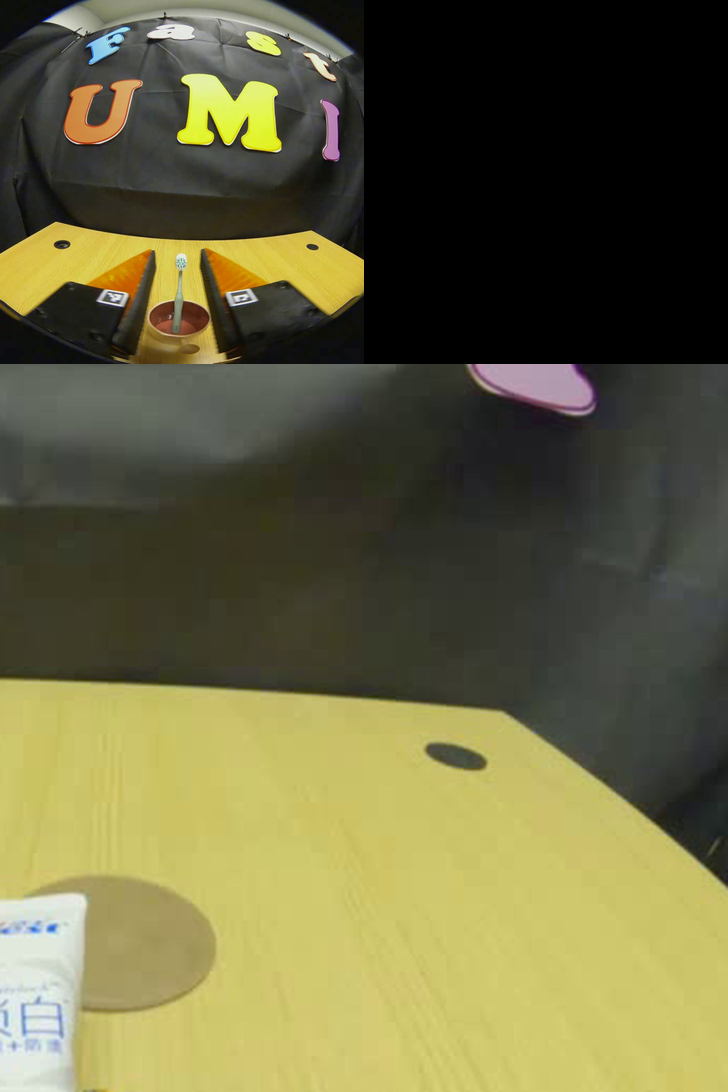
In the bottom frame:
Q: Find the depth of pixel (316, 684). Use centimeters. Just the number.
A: 63.8
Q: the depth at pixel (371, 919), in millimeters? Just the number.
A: 313
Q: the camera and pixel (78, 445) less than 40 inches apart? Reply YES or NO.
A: YES
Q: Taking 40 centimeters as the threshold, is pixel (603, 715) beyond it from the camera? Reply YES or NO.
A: YES
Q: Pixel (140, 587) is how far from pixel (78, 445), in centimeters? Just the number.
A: 15.2
